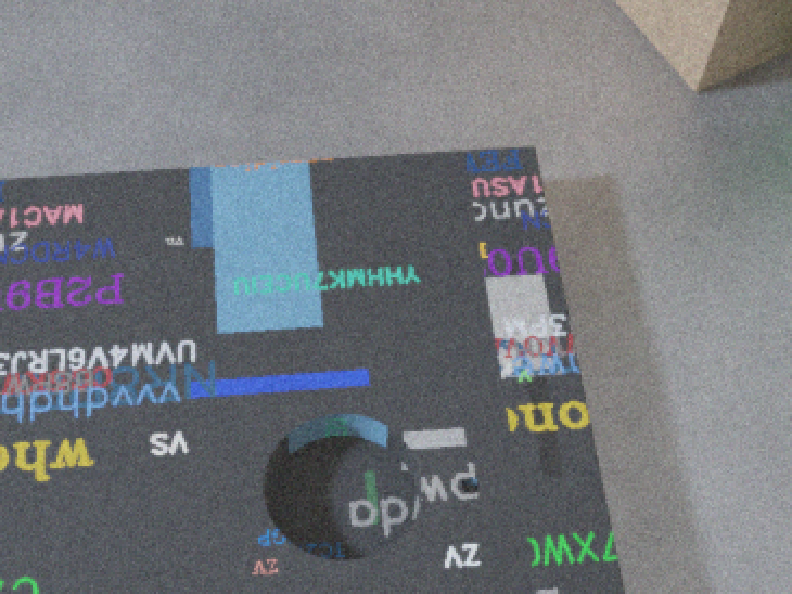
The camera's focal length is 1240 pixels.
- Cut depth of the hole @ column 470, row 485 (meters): 0.005
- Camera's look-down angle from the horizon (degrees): 58
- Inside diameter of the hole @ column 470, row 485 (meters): 0.004
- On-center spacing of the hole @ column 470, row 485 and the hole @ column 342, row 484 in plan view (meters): 0.029
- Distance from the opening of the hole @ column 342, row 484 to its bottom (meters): 0.011
